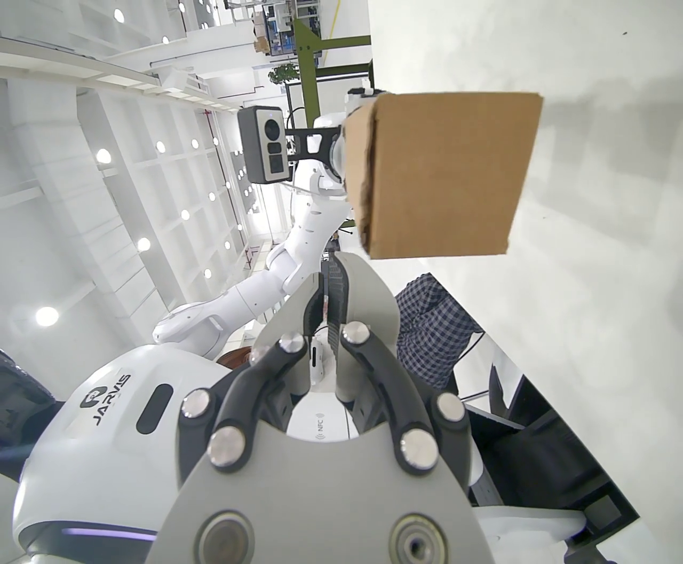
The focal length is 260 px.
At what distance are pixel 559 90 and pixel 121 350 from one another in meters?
5.172

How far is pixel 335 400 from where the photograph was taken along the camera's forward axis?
0.406 m

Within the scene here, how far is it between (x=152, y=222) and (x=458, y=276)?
5.136 meters

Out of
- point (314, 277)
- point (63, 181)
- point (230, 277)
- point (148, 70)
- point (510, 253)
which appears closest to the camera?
point (314, 277)

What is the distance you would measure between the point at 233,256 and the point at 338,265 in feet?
22.901

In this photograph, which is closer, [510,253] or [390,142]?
[390,142]

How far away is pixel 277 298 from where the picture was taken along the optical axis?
58.7 centimetres

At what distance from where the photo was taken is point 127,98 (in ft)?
13.486

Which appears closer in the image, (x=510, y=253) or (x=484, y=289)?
(x=510, y=253)

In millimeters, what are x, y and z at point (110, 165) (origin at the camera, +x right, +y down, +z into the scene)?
(-3641, -1623, 3916)

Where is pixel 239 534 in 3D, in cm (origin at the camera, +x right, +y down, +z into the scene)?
(-1.8, 5.1, 4.3)

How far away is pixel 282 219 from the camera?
6.669 metres

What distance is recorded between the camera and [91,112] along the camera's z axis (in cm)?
365.5

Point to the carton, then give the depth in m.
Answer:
[444,176], 0.145 m

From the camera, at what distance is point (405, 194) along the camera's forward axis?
150 millimetres

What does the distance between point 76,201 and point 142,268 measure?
131.1 centimetres

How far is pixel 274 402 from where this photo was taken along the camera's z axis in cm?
7.5

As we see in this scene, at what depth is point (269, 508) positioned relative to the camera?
0.048 metres
